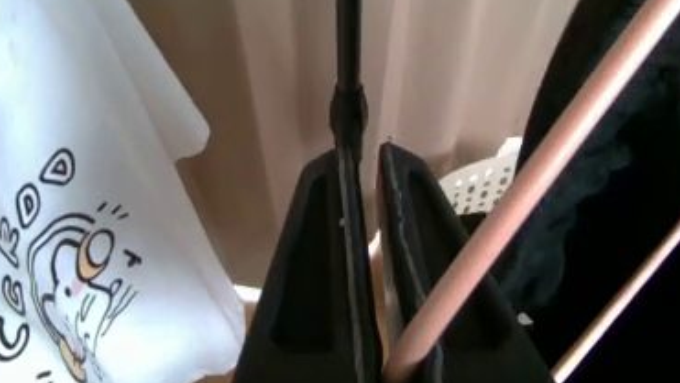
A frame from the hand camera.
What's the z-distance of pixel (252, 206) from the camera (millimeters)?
Around 1000 millimeters.
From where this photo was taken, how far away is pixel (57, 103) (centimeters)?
Around 45.3 centimeters.
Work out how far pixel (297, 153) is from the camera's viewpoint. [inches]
Around 41.0 inches.
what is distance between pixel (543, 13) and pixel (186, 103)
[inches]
Around 30.2 inches.
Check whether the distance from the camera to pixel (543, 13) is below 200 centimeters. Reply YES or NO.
YES.
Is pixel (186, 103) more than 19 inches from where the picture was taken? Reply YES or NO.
YES.
